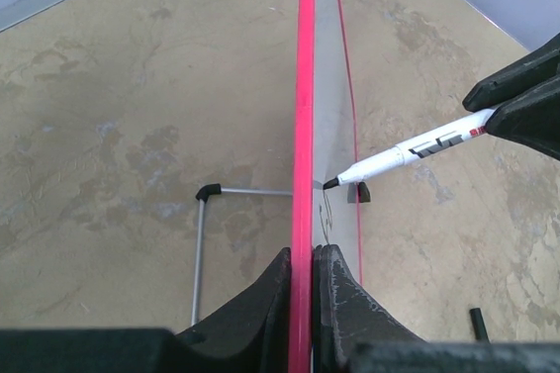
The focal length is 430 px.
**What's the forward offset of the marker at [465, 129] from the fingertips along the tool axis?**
2.3 inches

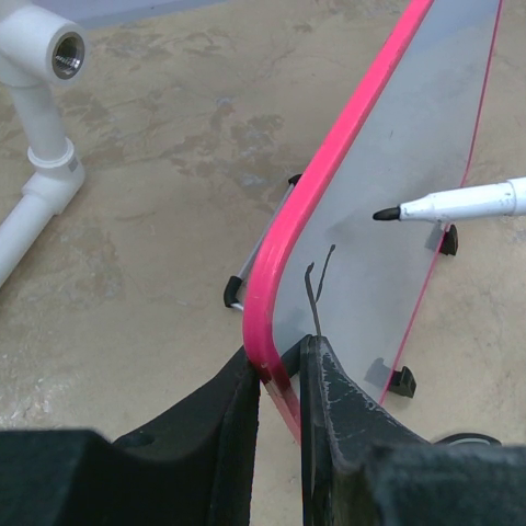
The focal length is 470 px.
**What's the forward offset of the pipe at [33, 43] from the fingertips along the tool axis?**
7.3 inches

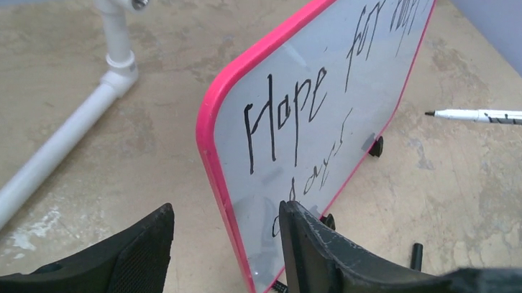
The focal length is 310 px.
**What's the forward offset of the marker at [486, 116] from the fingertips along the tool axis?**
3.7 inches

